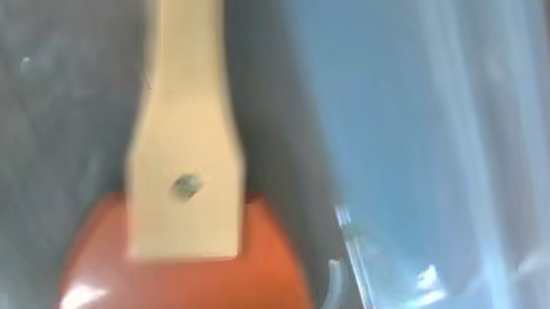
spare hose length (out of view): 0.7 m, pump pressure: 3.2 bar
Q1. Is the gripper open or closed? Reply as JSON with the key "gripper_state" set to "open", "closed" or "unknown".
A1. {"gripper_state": "unknown"}

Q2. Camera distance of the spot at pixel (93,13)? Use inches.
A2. ~6.7 inches.

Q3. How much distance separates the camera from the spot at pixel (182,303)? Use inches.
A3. ~7.2 inches.

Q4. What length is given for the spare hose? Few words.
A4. 0.7 m

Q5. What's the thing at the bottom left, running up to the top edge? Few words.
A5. orange scraper or spatula with beige handle

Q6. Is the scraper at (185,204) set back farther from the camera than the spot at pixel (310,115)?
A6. No.

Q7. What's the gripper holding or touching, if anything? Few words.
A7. can't tell, no clear gripper in view

